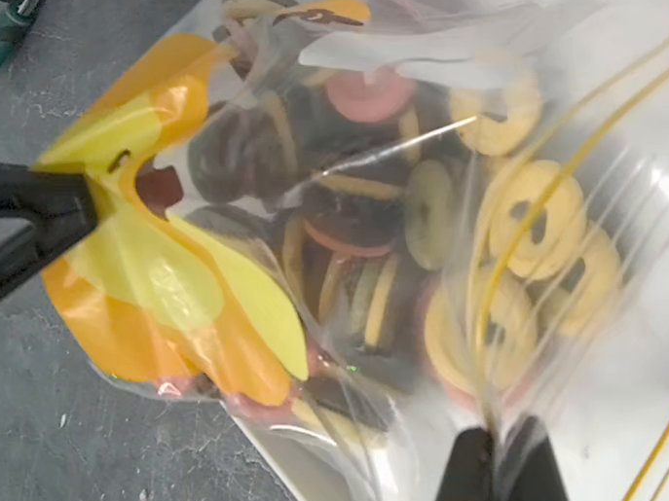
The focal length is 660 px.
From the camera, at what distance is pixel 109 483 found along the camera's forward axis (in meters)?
0.367

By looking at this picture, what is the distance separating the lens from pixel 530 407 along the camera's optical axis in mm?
186

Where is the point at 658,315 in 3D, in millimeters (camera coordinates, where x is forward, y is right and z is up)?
(167, 87, -17)

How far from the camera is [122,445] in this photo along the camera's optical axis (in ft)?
1.185

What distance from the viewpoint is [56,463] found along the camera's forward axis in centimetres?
40.4

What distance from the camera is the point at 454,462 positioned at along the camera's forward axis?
9.1cm

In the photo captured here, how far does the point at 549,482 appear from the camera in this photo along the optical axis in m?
0.084

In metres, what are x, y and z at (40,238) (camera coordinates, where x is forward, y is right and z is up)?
(0.218, -0.081, 0.006)

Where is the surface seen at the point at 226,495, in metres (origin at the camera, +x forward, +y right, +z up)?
(0.303, -0.038, -0.087)

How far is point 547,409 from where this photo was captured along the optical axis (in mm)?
188

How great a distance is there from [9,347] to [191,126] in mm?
303

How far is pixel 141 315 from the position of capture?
0.221 m

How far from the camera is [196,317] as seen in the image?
20.7cm
